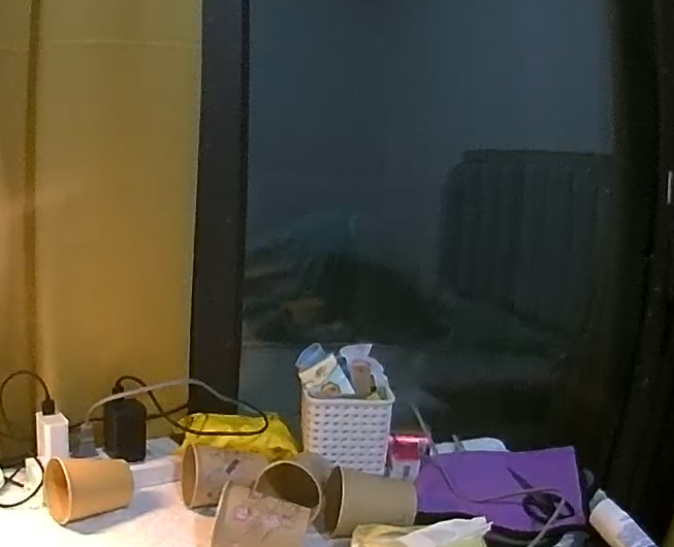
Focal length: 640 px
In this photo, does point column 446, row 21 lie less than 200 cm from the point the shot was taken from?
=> Yes.
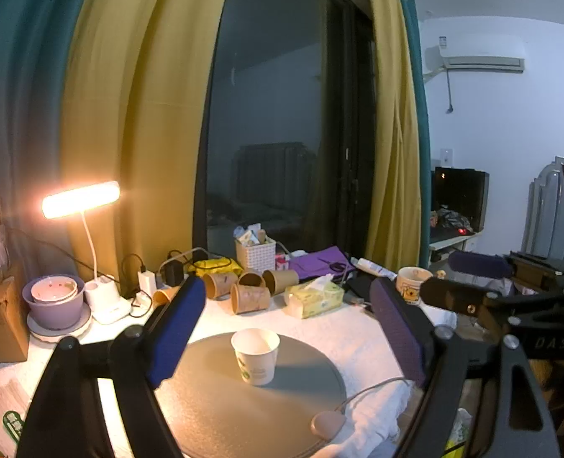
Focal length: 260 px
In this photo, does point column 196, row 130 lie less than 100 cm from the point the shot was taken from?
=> Yes.
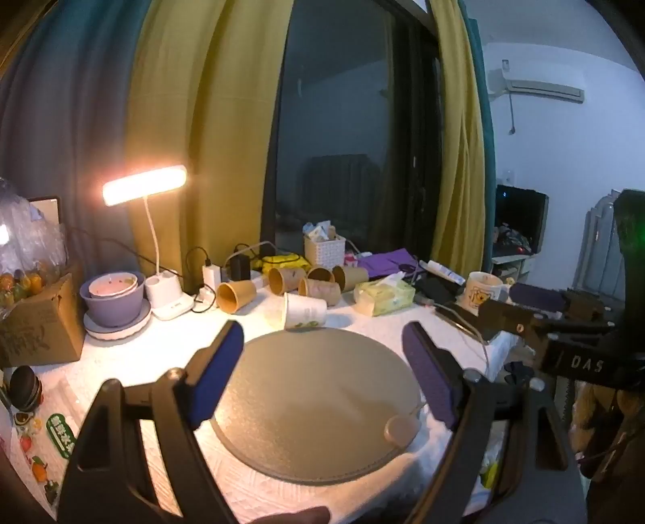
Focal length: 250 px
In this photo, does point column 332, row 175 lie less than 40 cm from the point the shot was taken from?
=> No.
